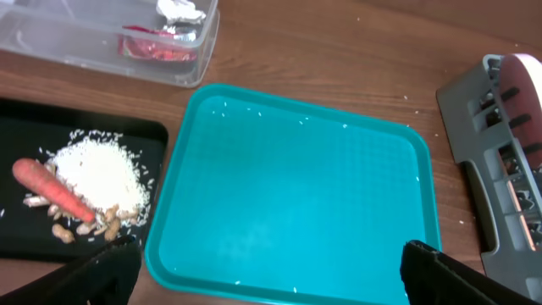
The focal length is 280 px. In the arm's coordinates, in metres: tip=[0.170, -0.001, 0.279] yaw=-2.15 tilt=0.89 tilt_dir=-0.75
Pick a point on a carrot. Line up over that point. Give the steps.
Carrot: at (32, 174)
Spot straight below the gripper: (223, 268)
Offset right in the picture ≈ -0.230 m
Offset up in the picture ≈ 0.097 m
Picture right, in the arm's axes = (cos(yaw), sin(yaw)) = (cos(-2.15), sin(-2.15)) = (-0.547, -0.837)
Picture up, in the arm's axes = (-sin(yaw), cos(yaw)) = (0.837, -0.547)
Move = offset right × picture right + offset up × picture up = -0.230 × (-0.547, -0.837) + 0.097 × (0.837, -0.547) = (0.207, 0.139) m
New position = tip + move = (0.170, -0.001) + (0.207, 0.139) = (0.377, 0.138) m
Length of the move = √(0.207² + 0.139²) = 0.249 m
Already lined up (within 0.02 m)? 0.249 ≥ 0.02, so no
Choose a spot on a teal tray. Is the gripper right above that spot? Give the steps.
Teal tray: at (296, 203)
Spot straight below the gripper: (223, 268)
Offset right in the picture ≈ 0.099 m
Offset up in the picture ≈ 0.090 m
Picture right, in the arm's axes = (cos(yaw), sin(yaw)) = (cos(-2.15), sin(-2.15)) = (-0.547, -0.837)
Picture up, in the arm's axes = (-sin(yaw), cos(yaw)) = (0.837, -0.547)
Move = offset right × picture right + offset up × picture up = 0.099 × (-0.547, -0.837) + 0.090 × (0.837, -0.547) = (0.021, -0.132) m
New position = tip + move = (0.170, -0.001) + (0.021, -0.132) = (0.191, -0.133) m
Length of the move = √(0.021² + (-0.132)²) = 0.134 m
Lined up (within 0.02 m)? 0.134 ≥ 0.02, so no
